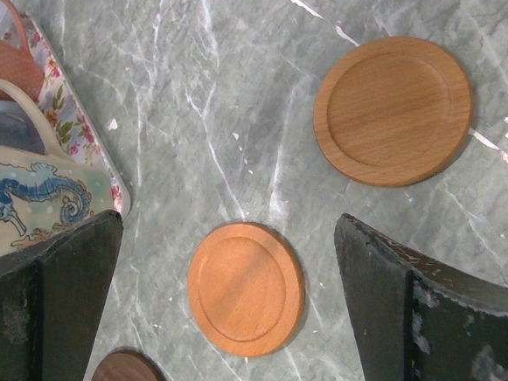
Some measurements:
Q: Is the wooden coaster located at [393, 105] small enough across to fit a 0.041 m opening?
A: No
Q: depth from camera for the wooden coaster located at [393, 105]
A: Approximately 0.221 m
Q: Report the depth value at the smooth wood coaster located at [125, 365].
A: Approximately 0.303 m
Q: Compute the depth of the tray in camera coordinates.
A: Approximately 0.391 m
